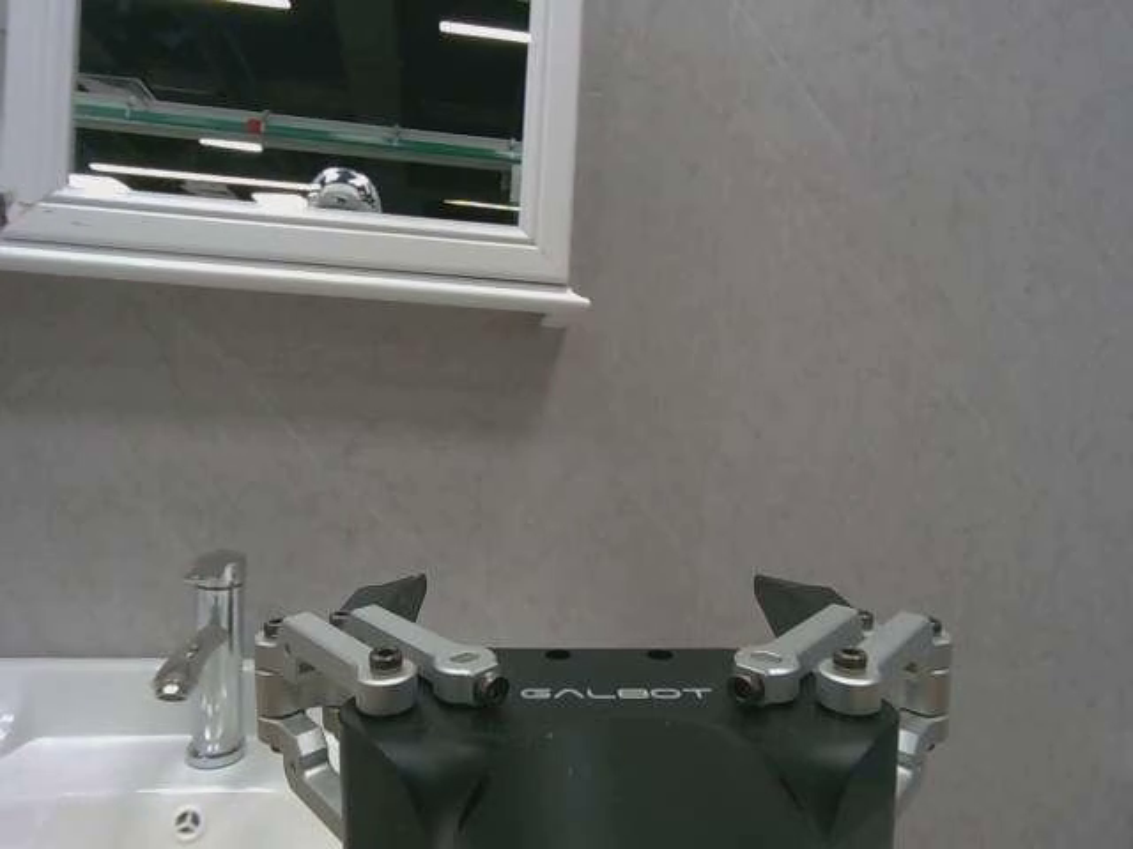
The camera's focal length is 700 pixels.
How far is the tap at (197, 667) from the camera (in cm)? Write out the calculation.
True size ≈ 19.5 cm
Opposite edges: (197, 766), (199, 558)
Apparent size = sqrt((199 - 197)^2 + (766 - 558)^2) = 208 px
Depth = focal length * true size / apparent size = 700 * 19.5 / 208 = 65.6 cm
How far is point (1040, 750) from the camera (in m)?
0.846
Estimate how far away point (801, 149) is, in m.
0.794
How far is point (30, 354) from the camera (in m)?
0.678
